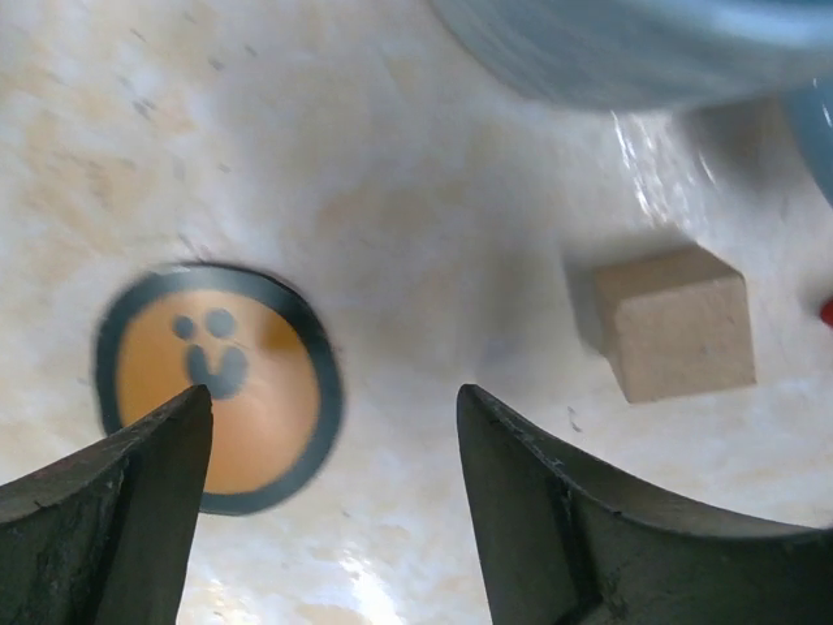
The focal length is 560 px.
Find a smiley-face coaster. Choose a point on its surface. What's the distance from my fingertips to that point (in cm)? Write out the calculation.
Where the fingertips would meet: pixel (334, 394), depth ~ 14.9 cm
Smiley-face coaster: pixel (208, 326), depth ~ 16.9 cm
Forward = object depth - fingertip depth = 16.9 - 14.9 = 2.0 cm
Right of the fingertips ~ -3.8 cm
Down from the fingertips ~ -1.8 cm
Total distance = sqrt(forward**2 + right**2 + down**2) = sqrt(2.0**2 + (-3.8)**2 + (-1.8)**2) = 4.7 cm
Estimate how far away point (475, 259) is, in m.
0.144
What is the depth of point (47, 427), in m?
0.199
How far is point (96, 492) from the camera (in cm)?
7.9
